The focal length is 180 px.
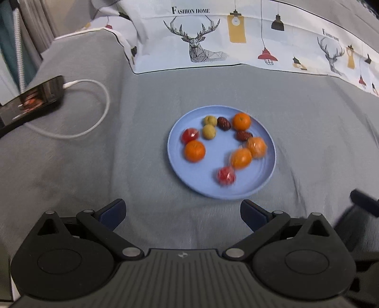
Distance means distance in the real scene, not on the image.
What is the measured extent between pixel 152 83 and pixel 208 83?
0.145 metres

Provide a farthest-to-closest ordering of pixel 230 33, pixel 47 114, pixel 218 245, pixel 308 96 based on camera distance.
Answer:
1. pixel 230 33
2. pixel 308 96
3. pixel 218 245
4. pixel 47 114

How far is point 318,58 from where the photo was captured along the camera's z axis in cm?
47.6

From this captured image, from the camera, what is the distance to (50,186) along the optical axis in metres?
0.159

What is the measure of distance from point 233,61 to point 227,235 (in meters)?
0.478

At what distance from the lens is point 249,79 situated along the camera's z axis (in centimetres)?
42.9

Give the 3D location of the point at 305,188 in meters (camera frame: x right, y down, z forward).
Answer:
(0.227, 0.056, 0.270)

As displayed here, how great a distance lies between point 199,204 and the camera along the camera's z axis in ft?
0.894

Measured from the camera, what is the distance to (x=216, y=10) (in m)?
0.425

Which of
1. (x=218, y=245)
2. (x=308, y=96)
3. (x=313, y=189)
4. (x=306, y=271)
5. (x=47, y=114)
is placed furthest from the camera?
(x=308, y=96)

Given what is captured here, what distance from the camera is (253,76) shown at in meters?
0.436

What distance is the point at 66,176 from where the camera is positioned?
0.599 feet

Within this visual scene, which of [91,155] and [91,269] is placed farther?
[91,155]

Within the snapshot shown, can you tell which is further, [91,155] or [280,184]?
[280,184]

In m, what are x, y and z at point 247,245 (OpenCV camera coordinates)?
(0.026, 0.036, 0.065)

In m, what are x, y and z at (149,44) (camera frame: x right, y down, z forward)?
(-0.114, -0.365, 0.470)

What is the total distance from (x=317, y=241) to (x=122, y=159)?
1.035 ft

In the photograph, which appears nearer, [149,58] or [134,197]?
[134,197]

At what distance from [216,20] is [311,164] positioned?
1.711 ft

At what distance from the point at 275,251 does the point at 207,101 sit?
0.377m

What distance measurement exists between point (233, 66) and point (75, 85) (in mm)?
427

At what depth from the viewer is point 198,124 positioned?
0.342m

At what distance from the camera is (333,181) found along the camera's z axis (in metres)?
0.270
